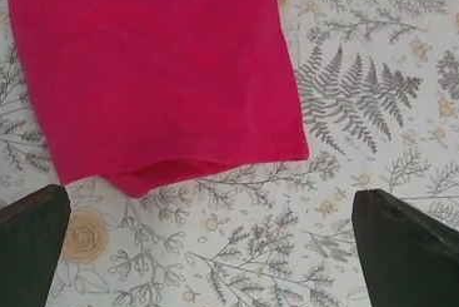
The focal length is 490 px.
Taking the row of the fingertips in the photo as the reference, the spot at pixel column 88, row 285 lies below it.
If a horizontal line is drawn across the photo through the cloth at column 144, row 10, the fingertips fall below it.
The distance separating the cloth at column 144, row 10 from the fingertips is 10.8 in.
